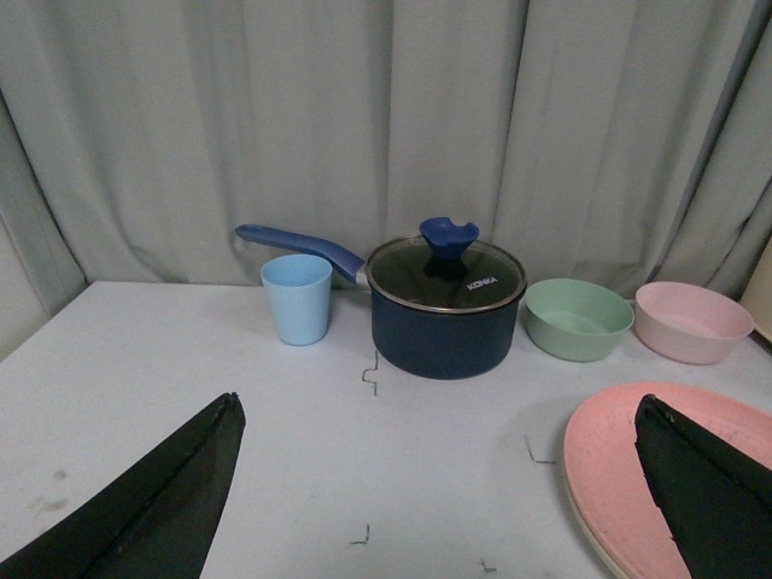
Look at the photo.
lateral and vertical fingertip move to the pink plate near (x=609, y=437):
right 18.5cm, down 24.4cm
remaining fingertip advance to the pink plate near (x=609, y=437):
22.0cm
